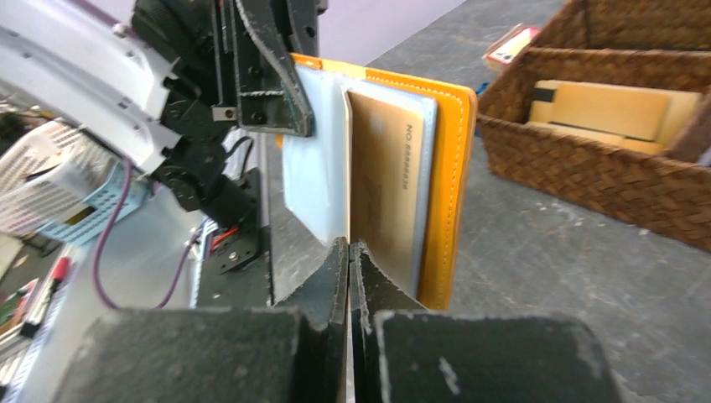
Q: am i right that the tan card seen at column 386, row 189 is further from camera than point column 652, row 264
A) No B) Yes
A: A
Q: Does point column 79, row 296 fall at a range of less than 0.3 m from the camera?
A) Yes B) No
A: B
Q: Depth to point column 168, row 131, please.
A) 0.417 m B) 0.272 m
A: A
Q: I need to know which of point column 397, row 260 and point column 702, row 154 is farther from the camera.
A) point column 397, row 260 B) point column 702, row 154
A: B
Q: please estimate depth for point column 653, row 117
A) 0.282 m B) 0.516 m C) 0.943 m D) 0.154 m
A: A
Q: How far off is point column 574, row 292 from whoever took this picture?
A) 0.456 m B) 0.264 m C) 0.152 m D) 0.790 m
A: B
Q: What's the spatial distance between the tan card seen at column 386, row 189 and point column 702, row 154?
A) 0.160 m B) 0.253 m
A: B
